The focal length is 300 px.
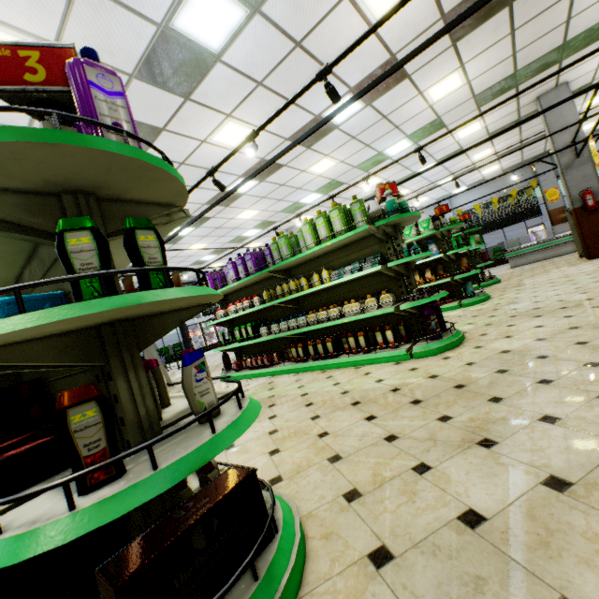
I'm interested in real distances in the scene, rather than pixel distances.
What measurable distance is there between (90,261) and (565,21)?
9.37m

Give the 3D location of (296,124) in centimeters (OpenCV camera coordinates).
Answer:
(-7, -388, 666)

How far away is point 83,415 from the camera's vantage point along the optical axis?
39.0 inches

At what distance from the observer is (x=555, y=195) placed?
16062 mm

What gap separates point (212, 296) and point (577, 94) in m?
6.09

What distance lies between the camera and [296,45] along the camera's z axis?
463 cm

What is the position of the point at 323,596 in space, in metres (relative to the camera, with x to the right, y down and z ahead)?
(0.09, 1.17, 1.18)

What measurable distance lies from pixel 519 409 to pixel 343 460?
4.20 ft

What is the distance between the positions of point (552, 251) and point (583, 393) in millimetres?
14141

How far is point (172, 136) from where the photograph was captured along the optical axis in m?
5.84

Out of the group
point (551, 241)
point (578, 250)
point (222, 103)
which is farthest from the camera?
point (551, 241)

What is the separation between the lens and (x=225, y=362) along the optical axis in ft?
22.8

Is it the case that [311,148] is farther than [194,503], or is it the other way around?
[311,148]

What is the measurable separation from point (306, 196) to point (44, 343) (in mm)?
10949

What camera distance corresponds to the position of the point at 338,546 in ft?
4.59

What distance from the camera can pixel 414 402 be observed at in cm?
269

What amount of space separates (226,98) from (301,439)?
562 cm

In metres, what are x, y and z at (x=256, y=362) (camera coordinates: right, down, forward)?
(-0.86, 1.27, 6.02)

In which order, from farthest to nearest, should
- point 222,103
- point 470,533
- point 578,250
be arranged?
1. point 578,250
2. point 222,103
3. point 470,533

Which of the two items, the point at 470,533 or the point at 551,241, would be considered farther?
the point at 551,241

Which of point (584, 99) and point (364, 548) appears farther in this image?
point (584, 99)

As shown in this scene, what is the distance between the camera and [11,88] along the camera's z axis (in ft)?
3.98

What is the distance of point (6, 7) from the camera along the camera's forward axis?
3137 mm
